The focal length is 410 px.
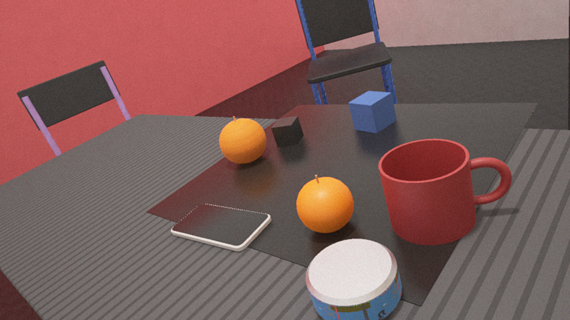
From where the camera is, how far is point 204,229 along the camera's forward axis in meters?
0.557

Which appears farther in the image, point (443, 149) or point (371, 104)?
point (371, 104)

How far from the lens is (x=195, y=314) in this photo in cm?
42.9

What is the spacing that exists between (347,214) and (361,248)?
0.073m

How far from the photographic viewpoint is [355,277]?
358 millimetres

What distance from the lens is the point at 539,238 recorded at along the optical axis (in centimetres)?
38.3

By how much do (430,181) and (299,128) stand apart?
39.7 centimetres

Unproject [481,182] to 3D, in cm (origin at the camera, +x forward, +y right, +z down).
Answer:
(48.2, 23.4, 2.7)

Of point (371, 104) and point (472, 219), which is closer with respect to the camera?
point (472, 219)

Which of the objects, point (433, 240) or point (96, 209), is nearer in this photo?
point (433, 240)

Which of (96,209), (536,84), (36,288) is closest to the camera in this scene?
(36,288)

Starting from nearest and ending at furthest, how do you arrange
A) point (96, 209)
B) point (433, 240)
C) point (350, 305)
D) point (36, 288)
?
point (350, 305) → point (433, 240) → point (36, 288) → point (96, 209)

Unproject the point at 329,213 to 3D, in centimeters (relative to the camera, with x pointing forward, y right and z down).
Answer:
(44.9, 4.9, 6.0)

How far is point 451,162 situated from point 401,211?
0.285 feet

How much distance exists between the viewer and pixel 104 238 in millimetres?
641

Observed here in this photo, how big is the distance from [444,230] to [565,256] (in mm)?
101

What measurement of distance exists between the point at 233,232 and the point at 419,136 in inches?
12.61

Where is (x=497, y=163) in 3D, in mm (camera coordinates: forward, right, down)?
(398, 209, 3)

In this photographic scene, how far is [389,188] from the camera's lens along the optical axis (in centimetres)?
41.3

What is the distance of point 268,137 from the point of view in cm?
81.2

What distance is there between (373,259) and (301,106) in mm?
588

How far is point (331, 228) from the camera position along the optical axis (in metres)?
0.459

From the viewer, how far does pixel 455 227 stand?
40.5 cm
